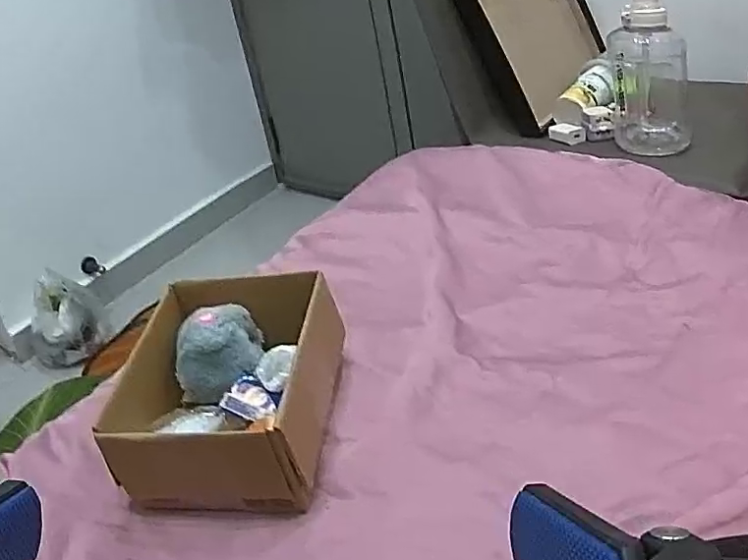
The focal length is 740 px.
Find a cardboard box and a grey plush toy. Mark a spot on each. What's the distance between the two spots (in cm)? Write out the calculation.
Cardboard box: pixel (264, 472), depth ≈ 52.4 cm
Grey plush toy: pixel (215, 343), depth ≈ 61.3 cm
Difference across the image ≈ 9.9 cm
Depth difference = 61.3 − 52.4 = 8.9 cm
Straight-line distance = √(difference across the image² + depth difference²) = √(9.9² + 8.9²) = 13.3 cm
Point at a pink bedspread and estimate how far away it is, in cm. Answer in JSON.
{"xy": [614, 334], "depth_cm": 60.9}
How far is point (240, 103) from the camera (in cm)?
196.2
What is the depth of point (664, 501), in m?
0.442
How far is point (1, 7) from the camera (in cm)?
140.8
